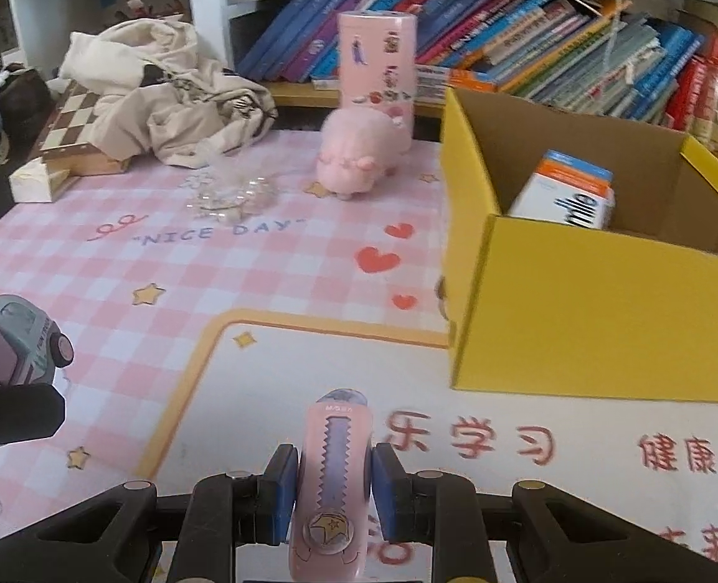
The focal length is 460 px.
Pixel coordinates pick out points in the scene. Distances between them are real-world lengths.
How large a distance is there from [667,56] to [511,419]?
59.7 centimetres

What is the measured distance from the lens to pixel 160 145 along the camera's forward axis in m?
0.509

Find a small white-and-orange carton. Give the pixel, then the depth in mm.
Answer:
(563, 191), 284 mm

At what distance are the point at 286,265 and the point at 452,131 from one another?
0.538 ft

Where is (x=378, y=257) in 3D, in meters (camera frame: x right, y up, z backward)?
(0.016, 0.027, -0.370)

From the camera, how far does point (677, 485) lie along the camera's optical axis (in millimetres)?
215

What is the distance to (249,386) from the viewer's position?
27.0 centimetres

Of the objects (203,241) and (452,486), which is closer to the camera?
(452,486)

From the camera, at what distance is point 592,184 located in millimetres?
296

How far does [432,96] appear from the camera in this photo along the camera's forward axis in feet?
1.835

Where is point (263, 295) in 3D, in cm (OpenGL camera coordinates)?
(-6.9, -0.3, -33.3)

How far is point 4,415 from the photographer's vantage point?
0.101m

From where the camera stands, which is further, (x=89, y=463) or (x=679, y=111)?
(x=679, y=111)

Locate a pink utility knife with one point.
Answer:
(332, 483)

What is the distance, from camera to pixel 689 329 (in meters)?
0.217

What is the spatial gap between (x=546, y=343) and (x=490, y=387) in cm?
4.7

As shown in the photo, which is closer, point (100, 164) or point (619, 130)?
point (619, 130)

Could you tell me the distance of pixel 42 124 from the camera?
0.515 meters

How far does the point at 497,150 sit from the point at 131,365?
0.338 meters
